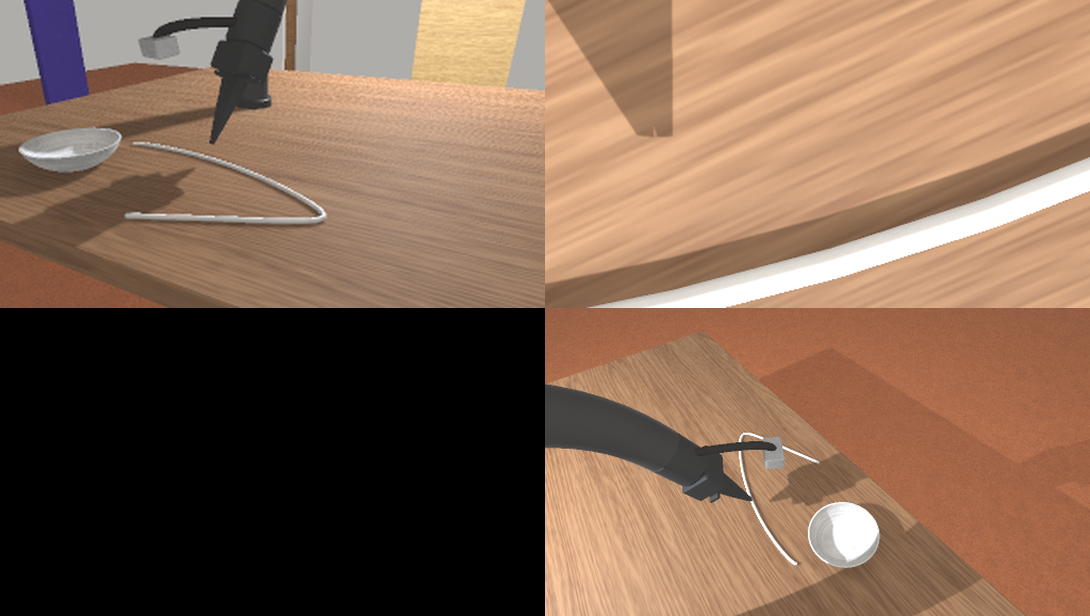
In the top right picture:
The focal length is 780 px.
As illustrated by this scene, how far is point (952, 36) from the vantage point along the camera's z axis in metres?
0.159

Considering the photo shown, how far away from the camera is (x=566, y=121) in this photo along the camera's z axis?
0.511 ft

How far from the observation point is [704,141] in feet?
0.521

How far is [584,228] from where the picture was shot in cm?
16.0

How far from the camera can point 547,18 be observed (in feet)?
0.498

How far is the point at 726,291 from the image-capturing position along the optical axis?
15.9 centimetres

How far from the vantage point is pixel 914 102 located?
161mm

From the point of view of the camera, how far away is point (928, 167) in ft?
0.537
